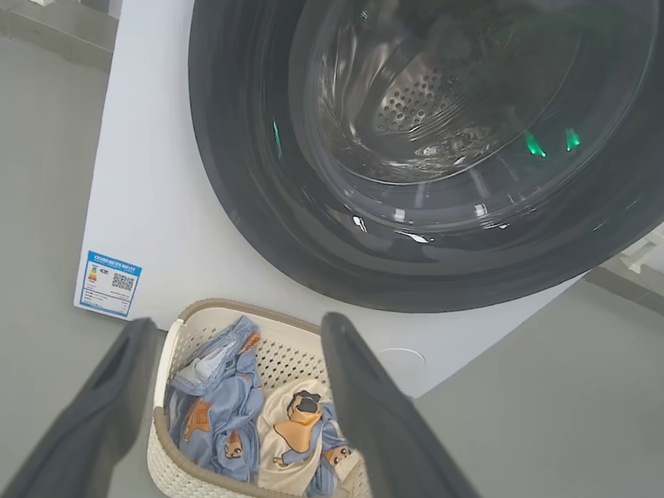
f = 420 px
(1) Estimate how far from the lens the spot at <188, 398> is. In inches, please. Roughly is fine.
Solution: About 19in.
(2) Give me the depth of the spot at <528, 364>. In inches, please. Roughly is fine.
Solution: About 41in.
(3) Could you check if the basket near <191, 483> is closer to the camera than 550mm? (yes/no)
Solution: Yes.
